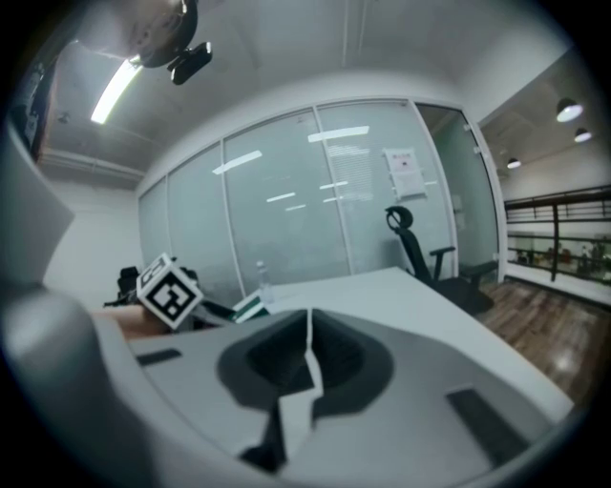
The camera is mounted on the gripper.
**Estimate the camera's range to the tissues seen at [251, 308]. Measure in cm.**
25.0 cm

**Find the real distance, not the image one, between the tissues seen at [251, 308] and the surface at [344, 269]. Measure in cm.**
105.0 cm

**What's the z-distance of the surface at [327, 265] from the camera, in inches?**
48.2 in

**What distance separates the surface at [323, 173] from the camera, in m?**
1.192 m

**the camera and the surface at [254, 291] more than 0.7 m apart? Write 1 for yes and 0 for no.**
1

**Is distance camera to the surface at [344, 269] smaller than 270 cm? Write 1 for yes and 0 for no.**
1

